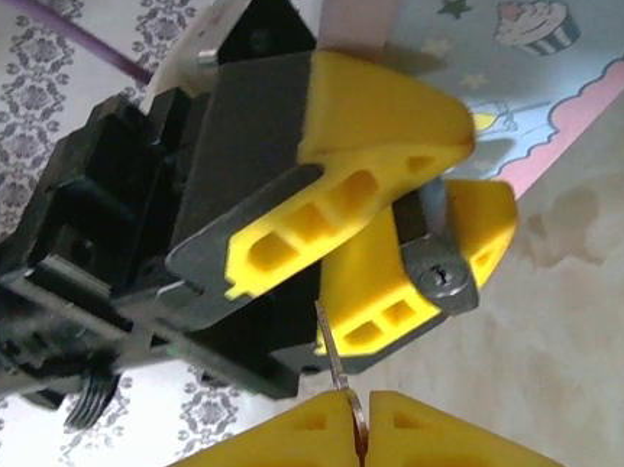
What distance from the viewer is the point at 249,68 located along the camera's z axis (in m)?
0.140

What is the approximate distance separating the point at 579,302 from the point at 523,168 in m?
0.053

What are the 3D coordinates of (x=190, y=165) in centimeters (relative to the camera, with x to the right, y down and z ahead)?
(-3.0, -1.7, 14.1)

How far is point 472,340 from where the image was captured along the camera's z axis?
0.245 metres

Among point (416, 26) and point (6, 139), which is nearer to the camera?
point (416, 26)

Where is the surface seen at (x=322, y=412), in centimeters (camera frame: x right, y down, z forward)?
(0.2, 2.6, 8.4)

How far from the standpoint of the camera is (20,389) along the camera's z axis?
0.598 feet

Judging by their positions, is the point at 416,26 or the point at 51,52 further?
the point at 51,52

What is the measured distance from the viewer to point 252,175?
0.117 metres

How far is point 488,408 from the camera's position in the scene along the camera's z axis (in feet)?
0.741

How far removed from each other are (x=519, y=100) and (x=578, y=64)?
1.7 cm

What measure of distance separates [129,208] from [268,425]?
79mm

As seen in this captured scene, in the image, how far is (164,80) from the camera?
0.189 metres

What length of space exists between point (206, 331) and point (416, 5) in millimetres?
94

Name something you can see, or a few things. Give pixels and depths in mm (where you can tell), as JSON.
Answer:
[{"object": "tiny dark grey padlock", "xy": [443, 278], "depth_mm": 124}, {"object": "key", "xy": [329, 341]}]

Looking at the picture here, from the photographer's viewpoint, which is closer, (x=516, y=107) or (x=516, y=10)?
(x=516, y=10)

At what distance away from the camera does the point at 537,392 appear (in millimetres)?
196

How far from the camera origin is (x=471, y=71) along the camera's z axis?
0.128 m
